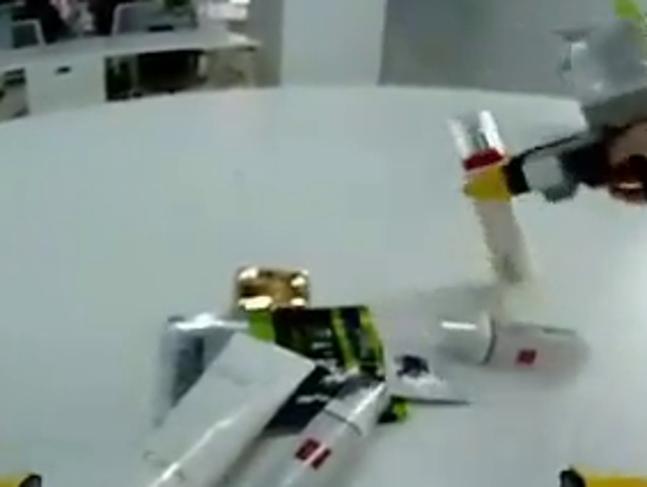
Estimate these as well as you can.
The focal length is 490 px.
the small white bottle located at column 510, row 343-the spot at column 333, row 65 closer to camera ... the small white bottle located at column 510, row 343
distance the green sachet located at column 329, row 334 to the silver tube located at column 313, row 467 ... 14.2 cm
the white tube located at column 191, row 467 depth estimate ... 21.9 cm
